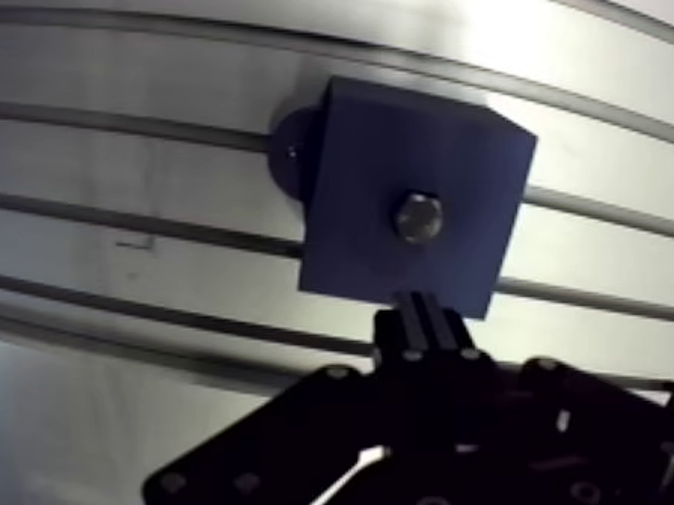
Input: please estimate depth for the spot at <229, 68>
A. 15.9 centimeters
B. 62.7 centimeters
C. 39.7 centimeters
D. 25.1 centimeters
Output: D
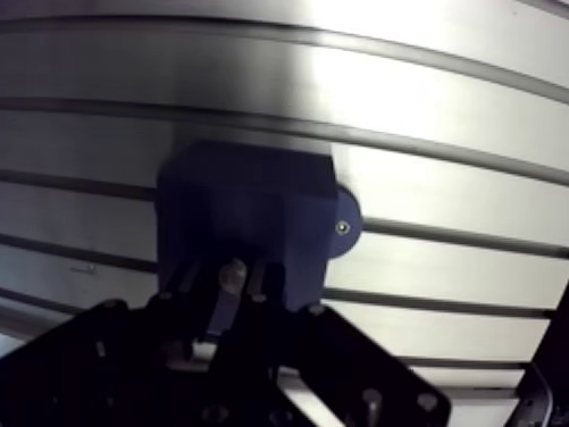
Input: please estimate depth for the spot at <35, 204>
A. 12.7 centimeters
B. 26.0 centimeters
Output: B
